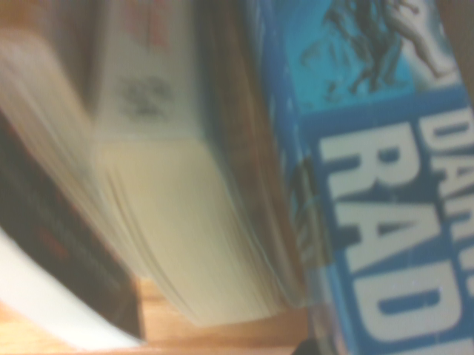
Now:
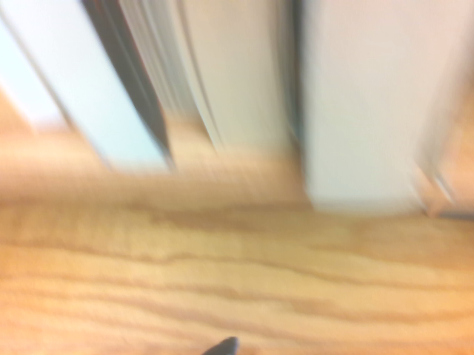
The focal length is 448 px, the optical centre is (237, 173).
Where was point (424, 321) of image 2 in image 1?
out of view
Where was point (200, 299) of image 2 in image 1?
out of view
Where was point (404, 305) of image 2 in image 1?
out of view
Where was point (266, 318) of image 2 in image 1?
out of view
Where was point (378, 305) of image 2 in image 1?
out of view
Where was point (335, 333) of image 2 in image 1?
out of view
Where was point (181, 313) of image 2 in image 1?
out of view
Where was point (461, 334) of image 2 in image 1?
out of view
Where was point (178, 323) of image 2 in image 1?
out of view
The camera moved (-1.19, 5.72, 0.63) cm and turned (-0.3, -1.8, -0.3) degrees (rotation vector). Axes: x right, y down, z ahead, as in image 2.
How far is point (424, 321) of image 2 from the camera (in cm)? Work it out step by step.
Same point in image 1: out of view, so can't triangulate
Depth by eye ≈ 45.2 cm
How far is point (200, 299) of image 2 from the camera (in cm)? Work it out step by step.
Same point in image 1: out of view, so can't triangulate
Depth by eye ≈ 43.1 cm
